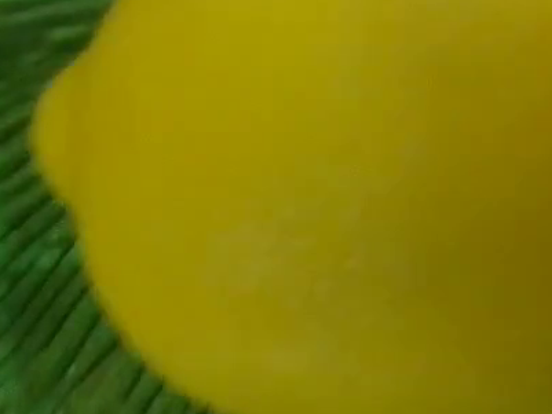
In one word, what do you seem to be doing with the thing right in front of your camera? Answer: Approaching
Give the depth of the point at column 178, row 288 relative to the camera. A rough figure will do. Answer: Roughly 142 mm.
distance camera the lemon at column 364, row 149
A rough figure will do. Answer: Depth: 131 mm.
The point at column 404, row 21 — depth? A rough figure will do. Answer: Depth: 130 mm.
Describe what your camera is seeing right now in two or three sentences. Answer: A yellow lemon fills most of the view, seen very close up and slightly blurry, with its pointed tip toward the left. Behind it, along the left side and lower left, is a green surface with ridges or grooves.
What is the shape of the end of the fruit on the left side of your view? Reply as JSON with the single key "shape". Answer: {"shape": "tapered to a rounded nub"}
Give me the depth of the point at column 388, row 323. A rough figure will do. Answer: Roughly 133 mm from the viewpoint.
